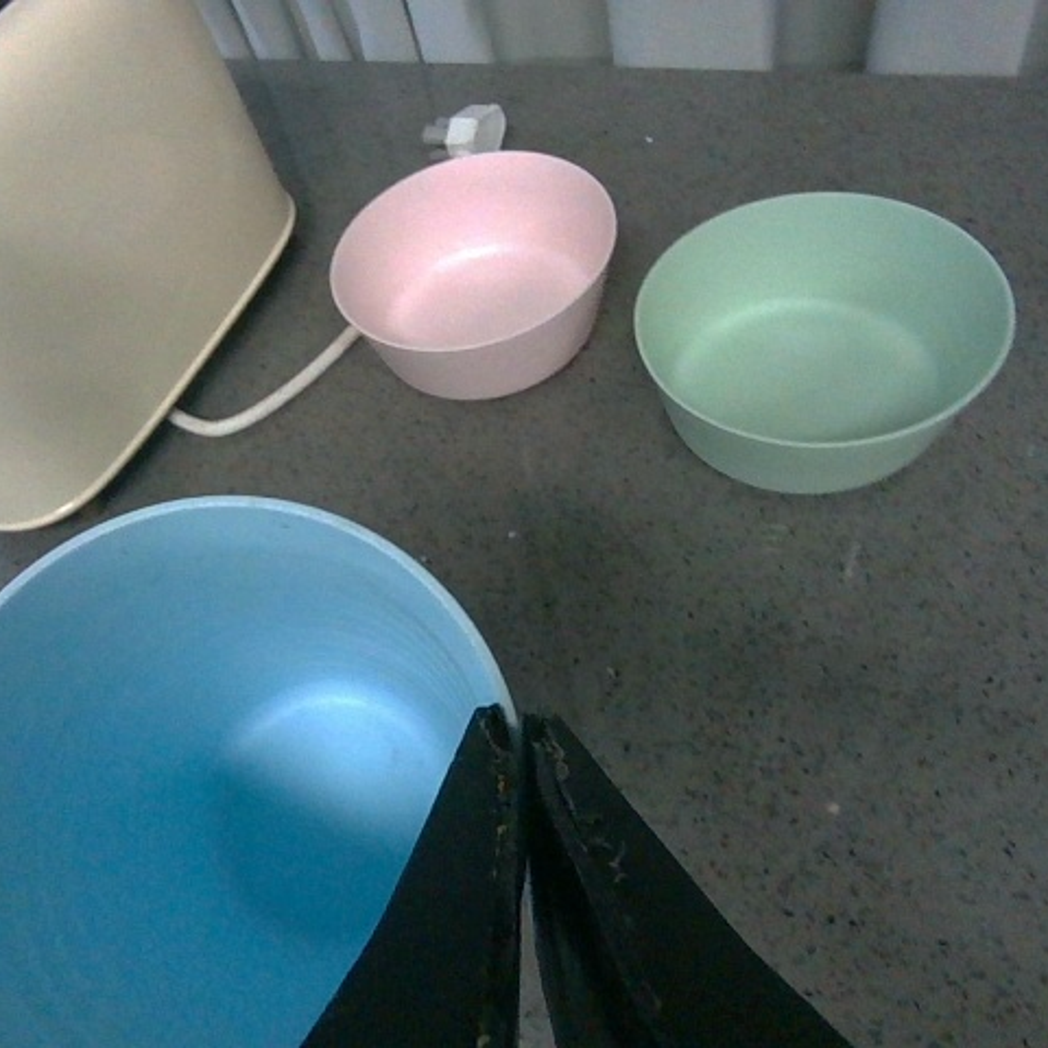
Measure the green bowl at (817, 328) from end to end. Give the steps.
True size ≈ 11.8 cm
Opposite edges: (666, 409), (993, 258)
Size in pixels = √((993 − 666)² + (409 − 258)²) = 360 px
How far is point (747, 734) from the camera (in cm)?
27.2
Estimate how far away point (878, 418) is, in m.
0.316
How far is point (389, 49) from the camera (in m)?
0.555
